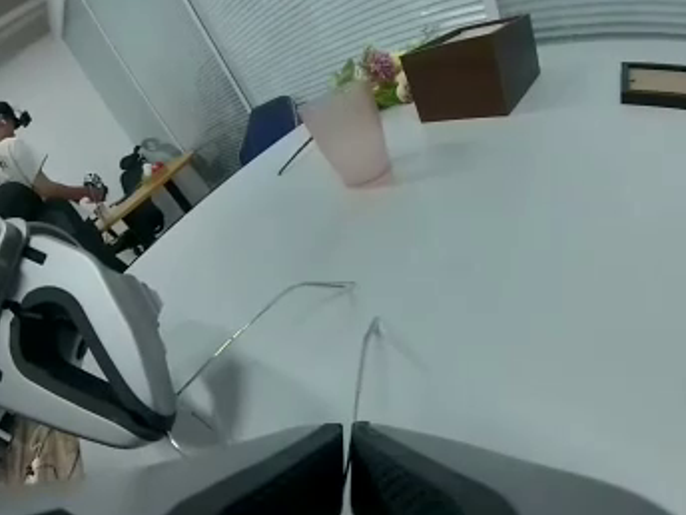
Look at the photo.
The estimated width of the pink cup seen at (353, 132) is 7.0 centimeters.
The brown box seen at (469, 68) appears at a camera distance of 29.7 centimeters.
The actual distance between the brown box seen at (469, 68) and the pink cup seen at (353, 132) is close to 17.0 centimeters.
